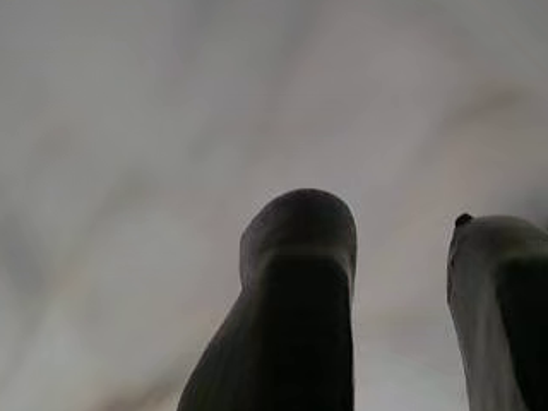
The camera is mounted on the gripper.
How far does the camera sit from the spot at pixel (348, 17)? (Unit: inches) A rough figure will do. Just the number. 28
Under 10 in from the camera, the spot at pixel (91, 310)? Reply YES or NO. NO.
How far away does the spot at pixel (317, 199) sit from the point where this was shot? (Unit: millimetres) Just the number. 104
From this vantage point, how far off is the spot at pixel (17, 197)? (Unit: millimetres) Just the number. 806
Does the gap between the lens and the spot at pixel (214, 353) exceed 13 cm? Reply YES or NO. NO.
